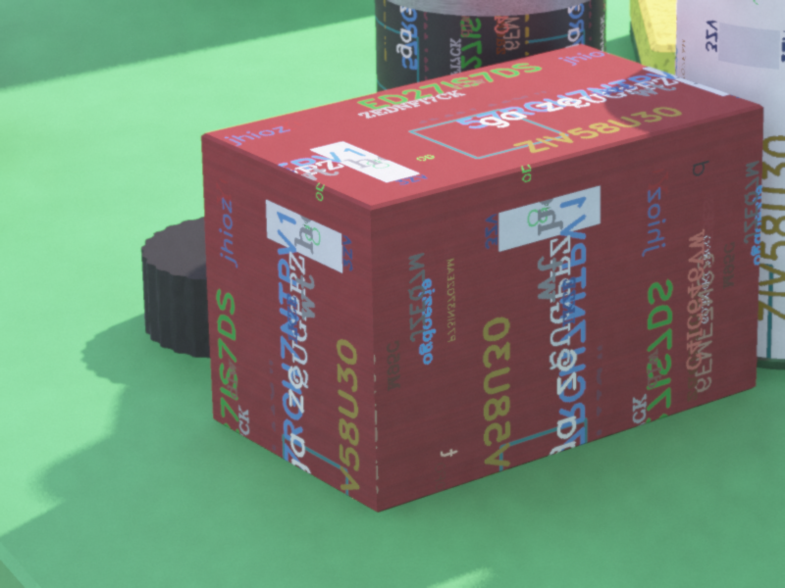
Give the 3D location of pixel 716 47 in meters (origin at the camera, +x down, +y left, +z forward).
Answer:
(-0.065, -0.085, 0.776)

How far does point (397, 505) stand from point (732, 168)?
0.412ft

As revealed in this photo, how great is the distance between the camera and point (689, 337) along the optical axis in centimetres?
76.9

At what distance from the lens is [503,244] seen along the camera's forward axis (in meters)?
0.722

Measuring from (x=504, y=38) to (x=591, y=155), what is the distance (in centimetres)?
9.4

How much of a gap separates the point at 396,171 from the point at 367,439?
0.065 meters

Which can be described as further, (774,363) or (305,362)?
(774,363)

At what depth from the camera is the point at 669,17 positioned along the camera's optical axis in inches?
40.41

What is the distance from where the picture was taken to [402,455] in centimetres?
72.1

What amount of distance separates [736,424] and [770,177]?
0.066 metres

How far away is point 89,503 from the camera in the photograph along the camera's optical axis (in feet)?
2.398

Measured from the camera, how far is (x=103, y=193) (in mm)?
949

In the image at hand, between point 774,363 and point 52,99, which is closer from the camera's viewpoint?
point 774,363

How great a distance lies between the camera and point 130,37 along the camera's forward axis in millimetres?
1115

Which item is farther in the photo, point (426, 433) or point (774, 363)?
point (774, 363)

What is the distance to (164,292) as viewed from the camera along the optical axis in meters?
0.818

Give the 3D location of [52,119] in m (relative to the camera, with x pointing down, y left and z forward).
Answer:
(-0.060, 0.117, 1.023)
